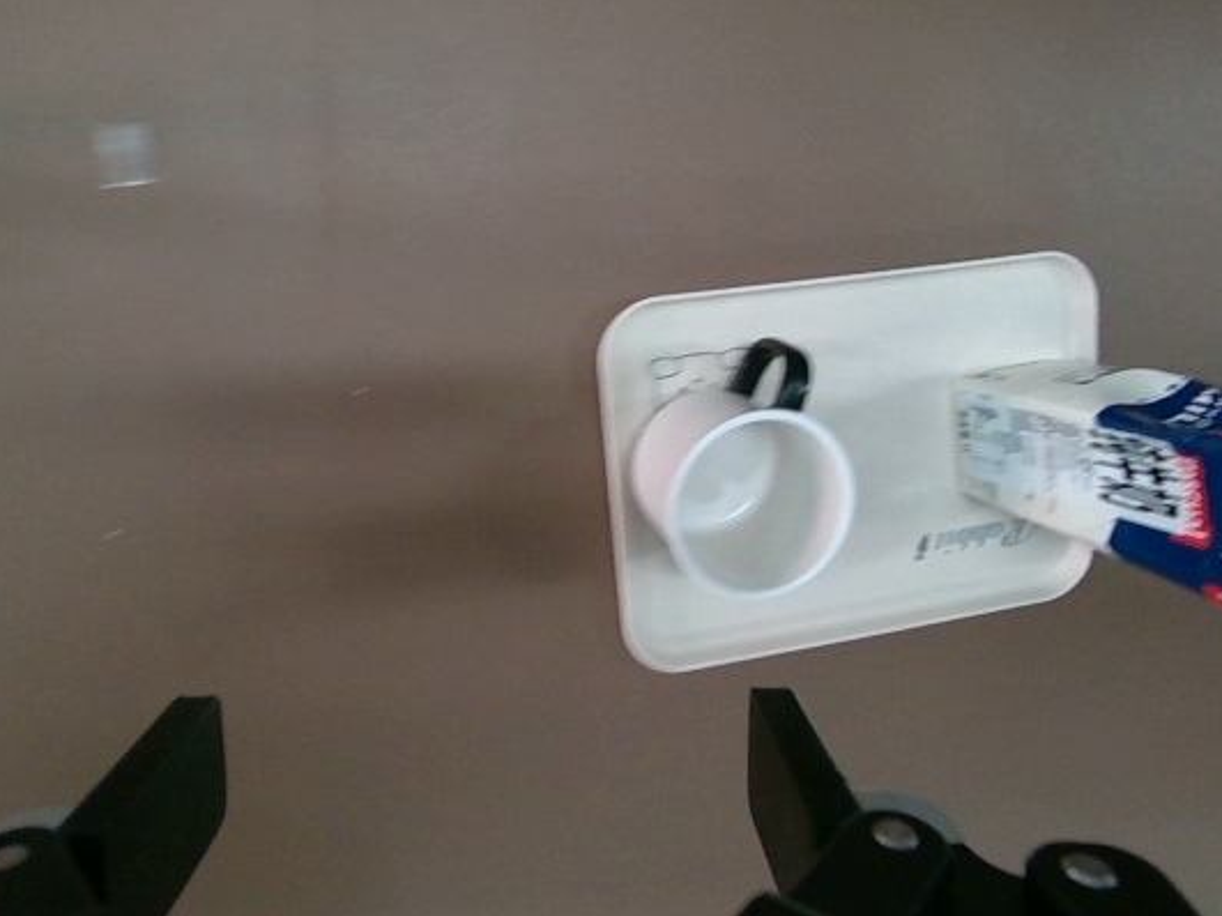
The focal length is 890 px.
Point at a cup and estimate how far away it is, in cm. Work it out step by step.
Location: (742, 479)
Opposite edges: (697, 392), (815, 573)
Span in pixels = √((815 - 697)² + (573 - 392)²) = 216 px
Physical span ≈ 11.4 cm
Depth = focal length · physical span / span in pixels = 890 · 11.4 / 216 = 47.0 cm
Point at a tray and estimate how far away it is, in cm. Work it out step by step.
Location: (933, 555)
Opposite edges: (838, 278), (879, 633)
Span in pixels = √((879 - 838)² + (633 - 278)²) = 357 px
Physical span ≈ 22.1 cm
Depth = focal length · physical span / span in pixels = 890 · 22.1 / 357 = 55.1 cm
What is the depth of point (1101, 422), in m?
0.430
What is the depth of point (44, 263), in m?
0.436
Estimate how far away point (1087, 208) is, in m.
0.533
